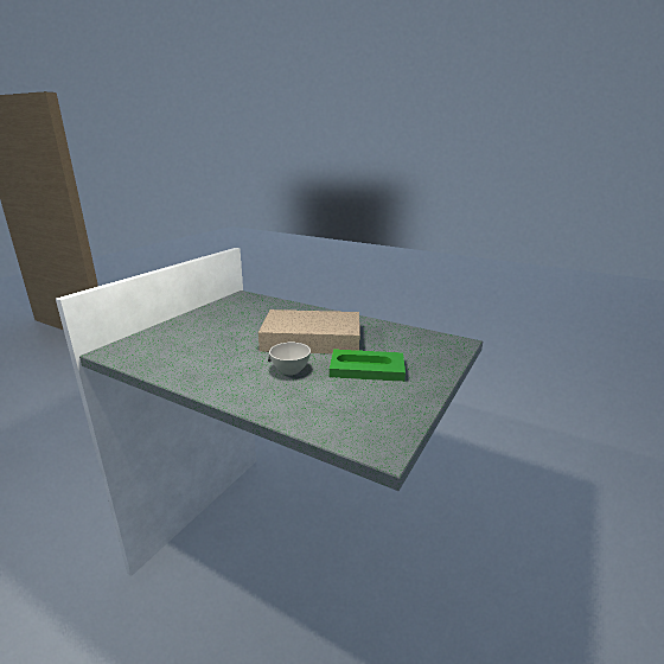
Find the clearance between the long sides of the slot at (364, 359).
about 44 mm
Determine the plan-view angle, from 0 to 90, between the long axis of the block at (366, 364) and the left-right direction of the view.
about 6°
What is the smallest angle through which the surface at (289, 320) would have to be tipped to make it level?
about 0°
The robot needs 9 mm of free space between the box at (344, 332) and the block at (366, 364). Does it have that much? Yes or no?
yes
